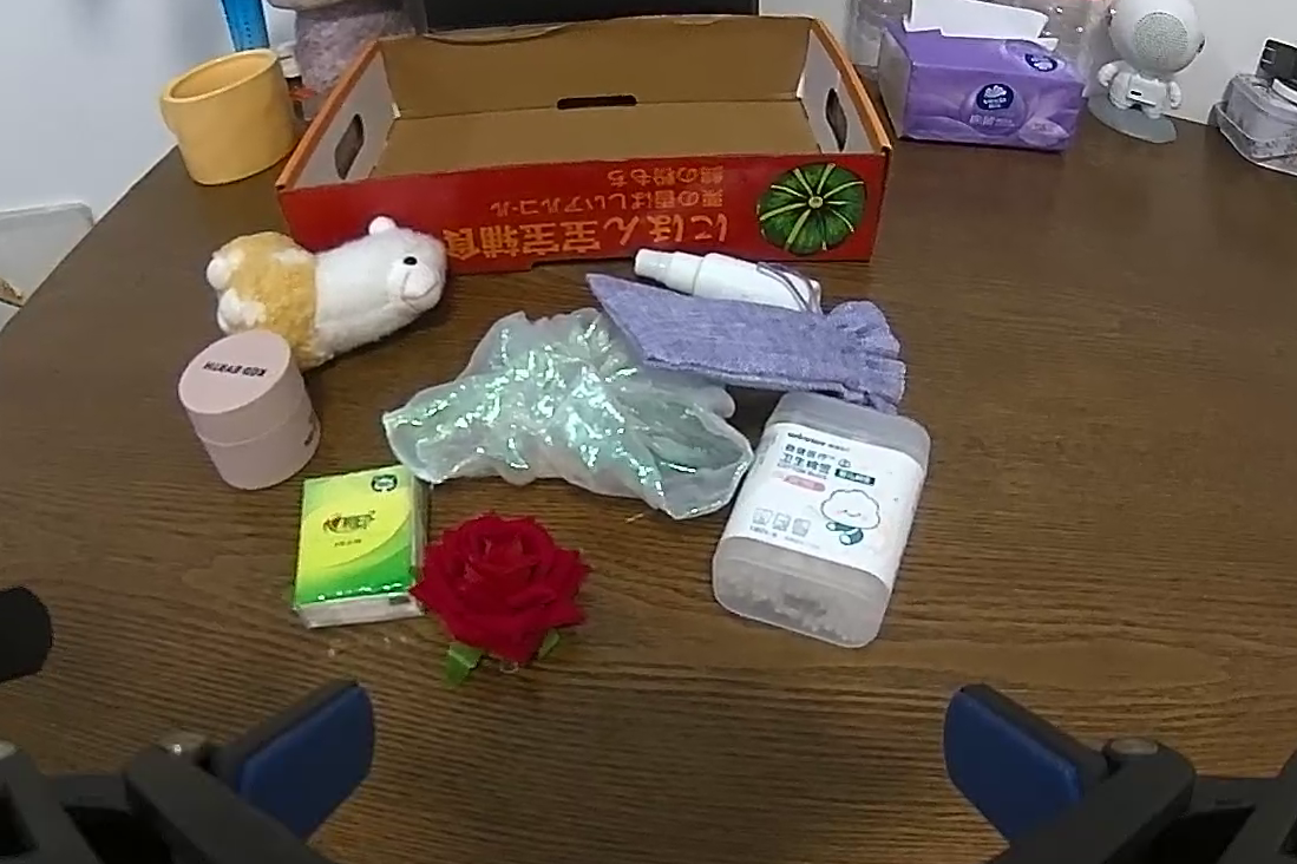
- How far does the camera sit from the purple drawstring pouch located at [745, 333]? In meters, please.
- Approximately 0.331 meters.
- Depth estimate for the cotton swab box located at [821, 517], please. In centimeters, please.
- Approximately 30.3 centimeters.
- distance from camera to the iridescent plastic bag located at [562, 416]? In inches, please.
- Approximately 13.0 inches.
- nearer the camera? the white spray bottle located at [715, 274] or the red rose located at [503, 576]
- The red rose.
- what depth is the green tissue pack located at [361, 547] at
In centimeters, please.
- Approximately 32.6 centimeters.
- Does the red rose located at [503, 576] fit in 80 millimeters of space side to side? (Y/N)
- Y.
